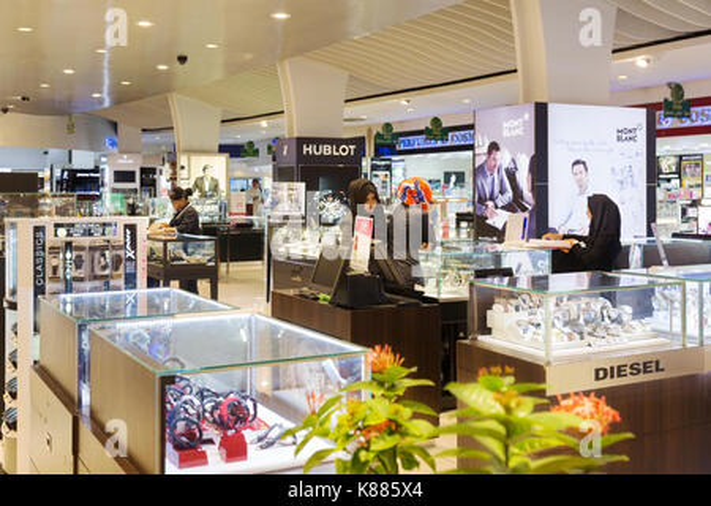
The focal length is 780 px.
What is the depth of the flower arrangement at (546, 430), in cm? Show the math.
Edge pixels: (440, 432), (630, 432)
Actual size ≈ 31.6 cm
Apparent size = 630 - 440 = 190 px
Depth = focal length × actual size / apparent size = 780 × 31.6 / 190 = 129.7 cm
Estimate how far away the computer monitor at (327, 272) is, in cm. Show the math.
Edge pixels: (338, 249), (319, 292)
Actual size ≈ 30.9 cm
Apparent size = √((338 - 319)² + (292 - 249)²) = 47 px
Depth = focal length × actual size / apparent size = 780 × 30.9 / 47 = 512.8 cm
